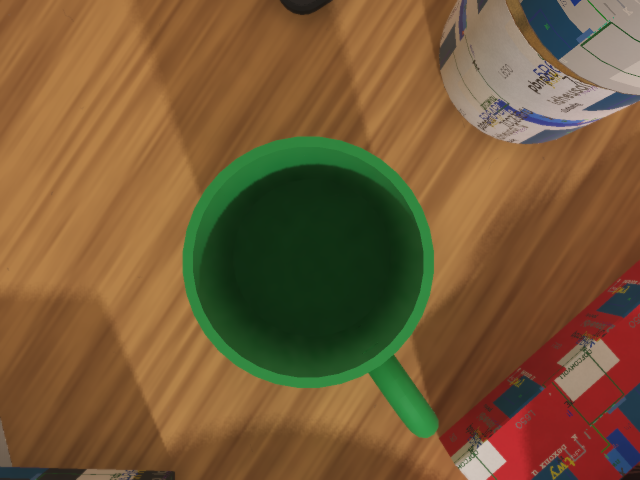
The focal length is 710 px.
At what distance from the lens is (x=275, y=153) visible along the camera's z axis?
0.209m

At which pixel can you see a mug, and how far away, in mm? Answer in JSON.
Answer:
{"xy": [313, 269], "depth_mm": 301}

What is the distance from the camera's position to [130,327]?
1.000ft

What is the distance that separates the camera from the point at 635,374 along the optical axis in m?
0.266

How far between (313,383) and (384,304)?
7.6 centimetres

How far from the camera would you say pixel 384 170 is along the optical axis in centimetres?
20.6

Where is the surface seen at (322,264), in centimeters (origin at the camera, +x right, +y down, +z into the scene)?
(0.1, 1.0, 30.1)

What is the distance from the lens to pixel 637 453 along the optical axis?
266 mm

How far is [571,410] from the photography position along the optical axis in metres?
0.266

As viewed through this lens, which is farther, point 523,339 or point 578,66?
point 523,339

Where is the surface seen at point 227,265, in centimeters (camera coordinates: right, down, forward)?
(-3.7, 1.0, 28.2)

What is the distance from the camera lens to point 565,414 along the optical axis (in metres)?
0.266

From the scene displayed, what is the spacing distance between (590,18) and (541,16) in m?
0.021

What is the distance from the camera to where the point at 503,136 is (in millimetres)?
293

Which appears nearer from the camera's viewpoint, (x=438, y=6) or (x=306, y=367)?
(x=306, y=367)

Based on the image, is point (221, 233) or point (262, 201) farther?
point (262, 201)

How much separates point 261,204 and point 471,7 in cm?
11.7

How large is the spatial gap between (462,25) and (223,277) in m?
0.125
